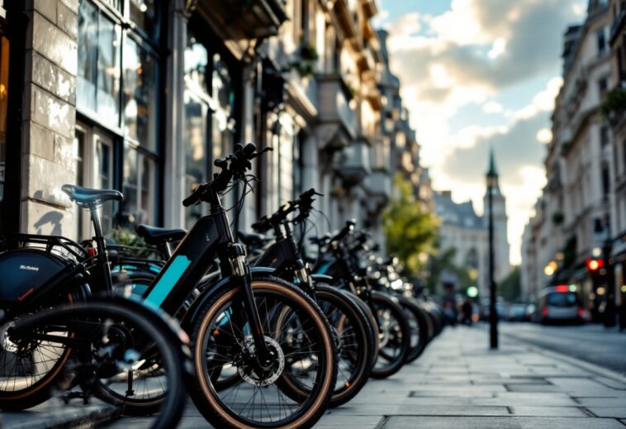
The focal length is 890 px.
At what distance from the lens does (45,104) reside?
7281 mm

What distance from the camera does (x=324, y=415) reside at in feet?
18.8

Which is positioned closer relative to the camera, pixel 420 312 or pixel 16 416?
pixel 16 416

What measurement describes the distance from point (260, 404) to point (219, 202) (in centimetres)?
106

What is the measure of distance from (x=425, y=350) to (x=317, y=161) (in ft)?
24.3

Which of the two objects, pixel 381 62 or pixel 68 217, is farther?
pixel 381 62

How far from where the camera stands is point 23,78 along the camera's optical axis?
23.3ft

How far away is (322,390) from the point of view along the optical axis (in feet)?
14.6

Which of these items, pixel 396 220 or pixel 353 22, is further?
pixel 396 220

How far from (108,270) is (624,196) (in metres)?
46.6

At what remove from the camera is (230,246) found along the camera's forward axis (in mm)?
4531

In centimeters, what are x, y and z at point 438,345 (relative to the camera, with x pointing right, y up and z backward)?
(283, -295, -2025)

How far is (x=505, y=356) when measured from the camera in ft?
47.1

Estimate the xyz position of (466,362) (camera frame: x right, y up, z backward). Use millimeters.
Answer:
(2174, -2098, -12695)

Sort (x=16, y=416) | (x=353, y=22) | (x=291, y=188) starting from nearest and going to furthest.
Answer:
(x=16, y=416) < (x=291, y=188) < (x=353, y=22)

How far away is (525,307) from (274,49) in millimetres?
58654

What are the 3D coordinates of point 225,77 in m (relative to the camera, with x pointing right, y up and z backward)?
(-1.43, 2.26, -14.73)

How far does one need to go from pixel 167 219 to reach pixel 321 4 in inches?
516

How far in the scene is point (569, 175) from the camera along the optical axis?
245 feet

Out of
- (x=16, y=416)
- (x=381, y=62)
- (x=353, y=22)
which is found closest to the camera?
(x=16, y=416)

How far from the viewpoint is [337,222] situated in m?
26.9

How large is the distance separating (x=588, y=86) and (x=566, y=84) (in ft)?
48.9

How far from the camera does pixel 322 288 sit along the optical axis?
19.1ft
